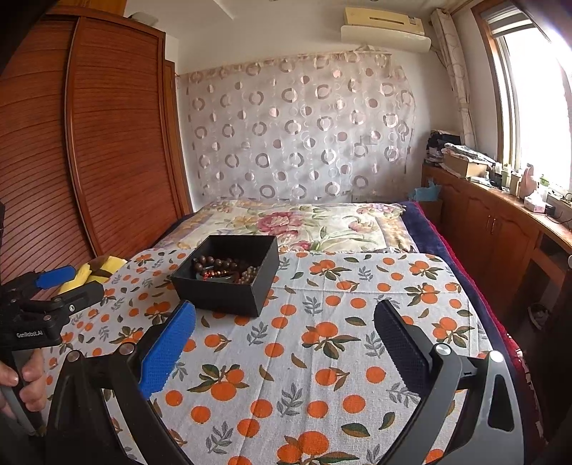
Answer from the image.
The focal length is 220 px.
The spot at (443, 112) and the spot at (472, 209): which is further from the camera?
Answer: the spot at (443, 112)
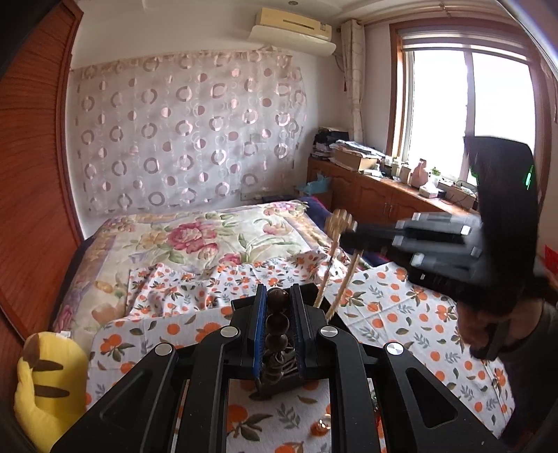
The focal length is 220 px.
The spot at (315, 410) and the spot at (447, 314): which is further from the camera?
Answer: the spot at (447, 314)
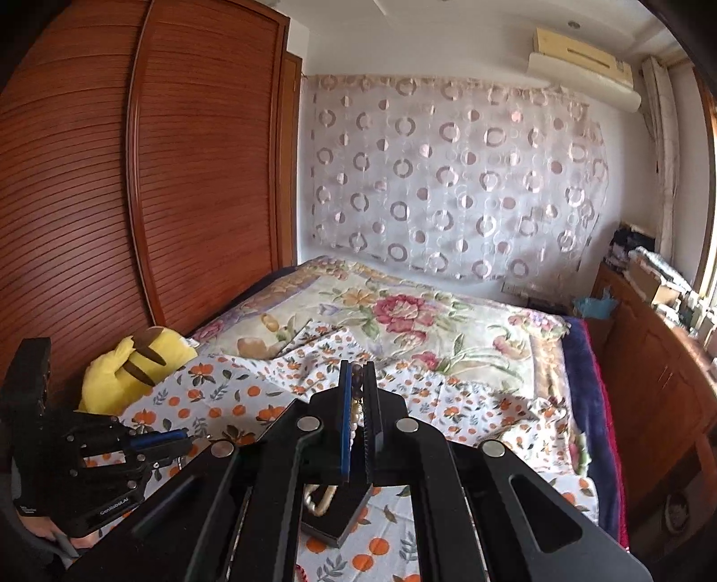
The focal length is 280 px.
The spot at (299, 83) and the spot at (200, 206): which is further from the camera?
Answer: the spot at (299, 83)
